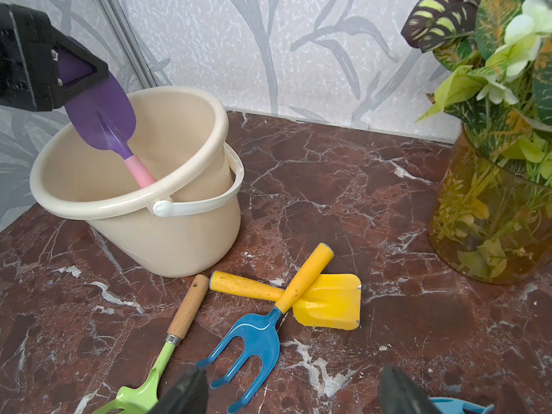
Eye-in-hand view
Suppose a sheet of paper hides the photo's right half. Would most of the purple trowel near [101, 110] be hidden? -> no
Sweeping the gripper from the image's left edge toward its right edge, which object does it meet first, the purple trowel near [101, 110] or the blue fork near [254, 343]? -> the purple trowel
If the gripper slid straight sideways into the blue fork near [254, 343], which side of the blue fork near [254, 343], as the camera sees it, would take the hit, left or right? -> right
